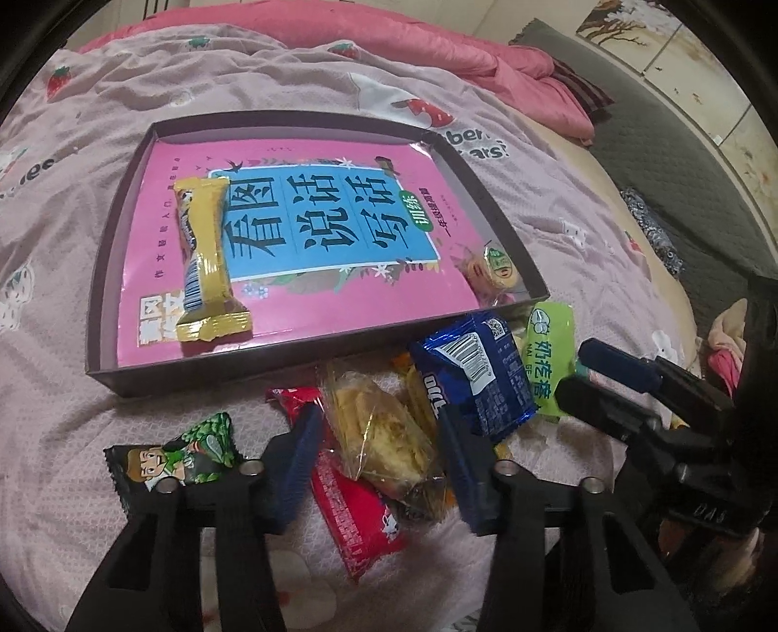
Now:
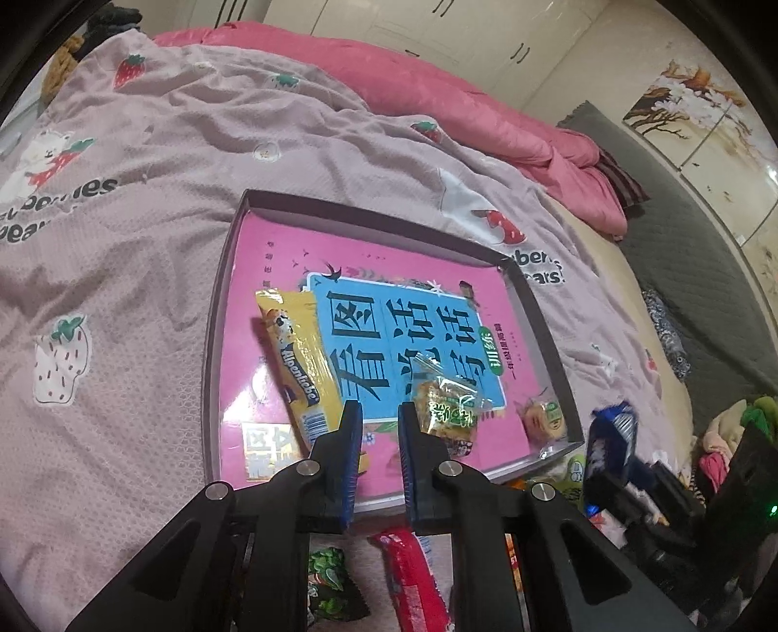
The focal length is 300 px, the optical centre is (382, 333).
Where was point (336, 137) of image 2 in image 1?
[247, 72]
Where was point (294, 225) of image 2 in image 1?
[199, 141]
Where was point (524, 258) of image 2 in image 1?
[457, 138]
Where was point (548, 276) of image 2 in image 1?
[488, 151]
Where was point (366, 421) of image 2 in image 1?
[258, 276]
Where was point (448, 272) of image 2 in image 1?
[362, 151]
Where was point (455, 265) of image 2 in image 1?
[370, 145]
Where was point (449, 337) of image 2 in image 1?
[359, 198]
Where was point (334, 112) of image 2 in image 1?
[248, 56]
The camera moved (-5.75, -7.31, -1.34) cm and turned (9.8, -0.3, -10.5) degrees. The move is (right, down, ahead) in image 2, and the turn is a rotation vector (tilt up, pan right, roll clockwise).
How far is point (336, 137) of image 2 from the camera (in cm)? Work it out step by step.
In image 1: (247, 72)
Lens distortion: too large to triangulate
Depth by eye ≈ 33.0 cm
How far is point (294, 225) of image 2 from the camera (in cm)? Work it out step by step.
In image 1: (199, 141)
Lens distortion: too large to triangulate
Depth by eye ≈ 23.4 cm
